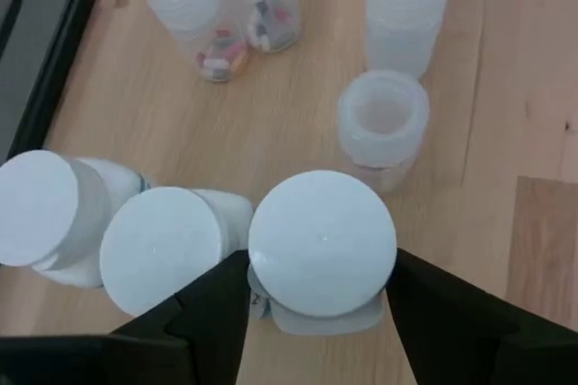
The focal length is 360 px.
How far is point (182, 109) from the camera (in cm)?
38.6
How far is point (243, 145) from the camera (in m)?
0.362
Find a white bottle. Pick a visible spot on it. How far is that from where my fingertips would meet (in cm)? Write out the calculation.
Where the fingertips would meet: at (317, 266), depth ~ 11.0 cm
White bottle: at (322, 246), depth ~ 9.8 cm
Ahead = object depth - fingertip depth = 9.8 - 11.0 = -1.2 cm
Right of the fingertips ~ 0.0 cm
Down from the fingertips ~ -0.7 cm
Straight-line distance = sqrt(ahead**2 + right**2 + down**2) = sqrt((-1.2)**2 + 0.0**2 + (-0.7)**2) = 1.4 cm
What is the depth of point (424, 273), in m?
0.086
